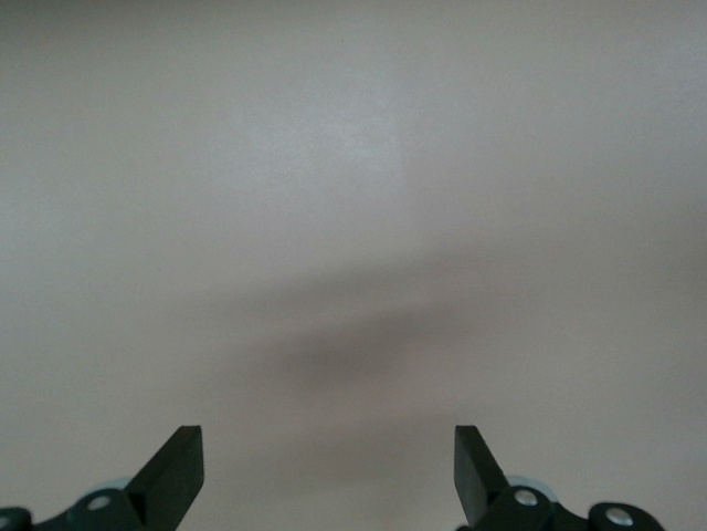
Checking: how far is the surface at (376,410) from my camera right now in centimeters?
56

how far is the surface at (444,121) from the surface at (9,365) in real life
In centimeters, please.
62

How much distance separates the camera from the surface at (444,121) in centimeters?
50

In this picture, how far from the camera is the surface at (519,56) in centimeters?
49

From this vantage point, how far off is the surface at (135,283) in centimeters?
53

